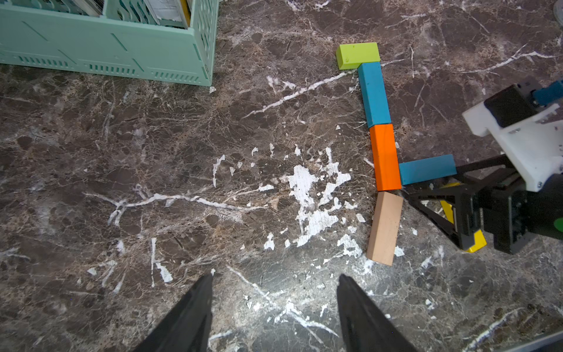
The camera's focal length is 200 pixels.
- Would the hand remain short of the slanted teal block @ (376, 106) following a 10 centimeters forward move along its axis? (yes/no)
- yes
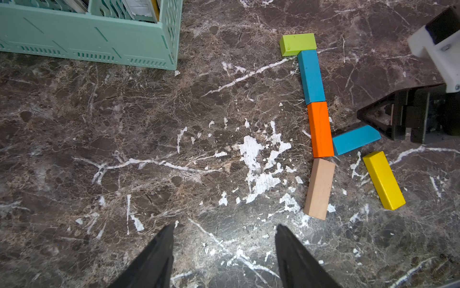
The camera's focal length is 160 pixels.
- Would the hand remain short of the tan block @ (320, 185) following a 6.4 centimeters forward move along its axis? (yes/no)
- yes
